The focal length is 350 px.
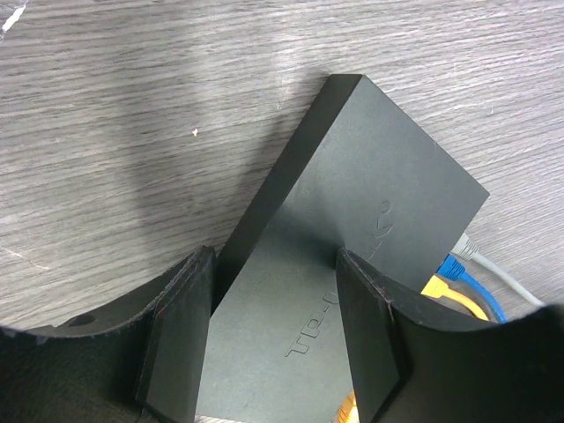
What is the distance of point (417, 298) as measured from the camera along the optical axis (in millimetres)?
90

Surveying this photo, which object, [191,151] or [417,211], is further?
[417,211]

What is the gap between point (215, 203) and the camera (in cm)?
14.8

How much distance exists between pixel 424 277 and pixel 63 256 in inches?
6.45

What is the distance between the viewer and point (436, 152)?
0.153 m

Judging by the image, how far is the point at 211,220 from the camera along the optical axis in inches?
5.91

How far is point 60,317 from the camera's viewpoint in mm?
141

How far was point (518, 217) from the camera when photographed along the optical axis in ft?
0.750

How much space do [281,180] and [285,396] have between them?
0.107 meters

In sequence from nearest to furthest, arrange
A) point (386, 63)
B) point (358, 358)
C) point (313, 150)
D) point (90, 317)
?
point (90, 317), point (358, 358), point (313, 150), point (386, 63)

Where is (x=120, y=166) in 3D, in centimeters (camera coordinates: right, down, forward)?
(-6.1, -1.7, 12.9)

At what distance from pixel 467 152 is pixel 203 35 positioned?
151 mm

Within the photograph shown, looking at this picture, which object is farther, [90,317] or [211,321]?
[211,321]

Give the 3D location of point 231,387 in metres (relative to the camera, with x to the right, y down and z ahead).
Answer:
(-0.023, 0.078, 0.154)

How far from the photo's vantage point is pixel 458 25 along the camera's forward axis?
16.0cm

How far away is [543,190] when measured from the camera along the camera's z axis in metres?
0.228

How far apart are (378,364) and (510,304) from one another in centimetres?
23.5

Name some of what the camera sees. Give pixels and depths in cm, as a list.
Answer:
- switch [370, 185]: 14.5 cm
